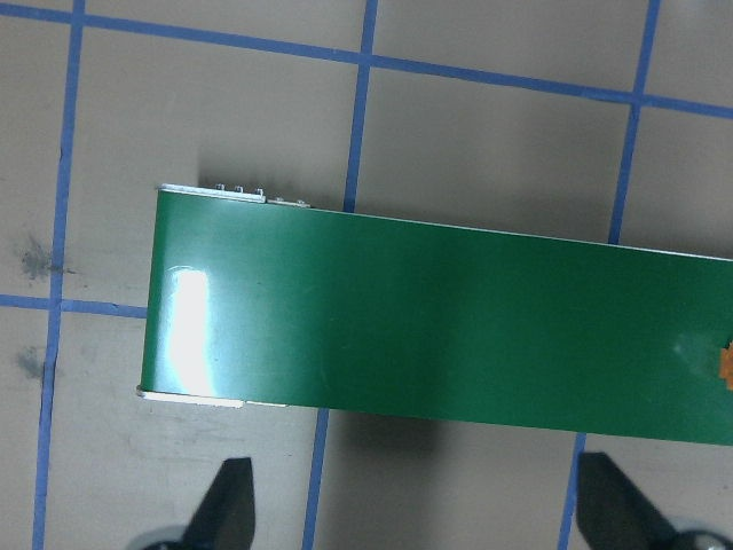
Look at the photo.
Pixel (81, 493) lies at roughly 19 in from the camera.
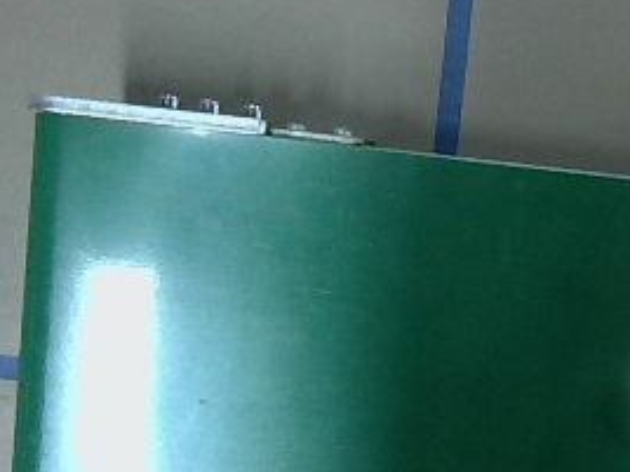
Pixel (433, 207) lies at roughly 15 in from the camera.
